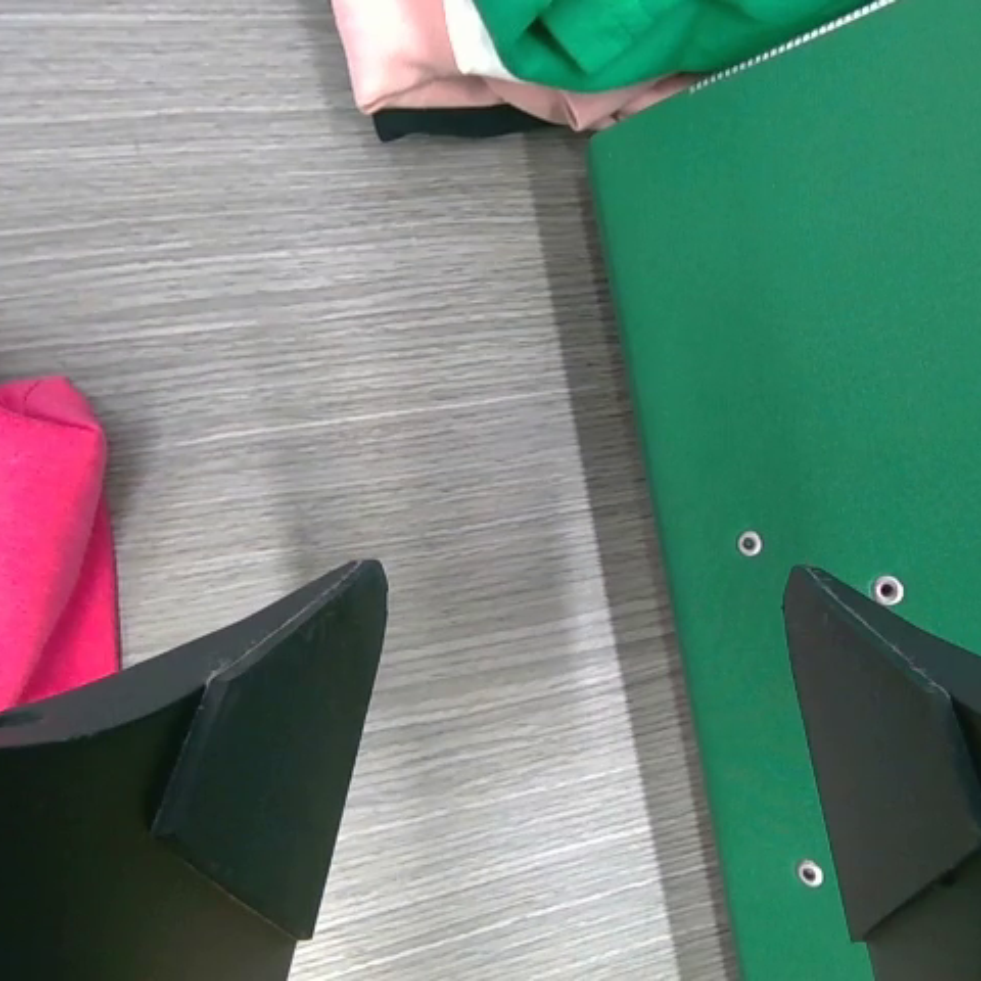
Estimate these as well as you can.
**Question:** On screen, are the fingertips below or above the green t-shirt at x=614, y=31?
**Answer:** below

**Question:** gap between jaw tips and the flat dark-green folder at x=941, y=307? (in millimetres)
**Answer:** 99

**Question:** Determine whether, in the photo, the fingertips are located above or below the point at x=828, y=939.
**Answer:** above

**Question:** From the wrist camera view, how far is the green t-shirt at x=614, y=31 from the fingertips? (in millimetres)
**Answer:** 122

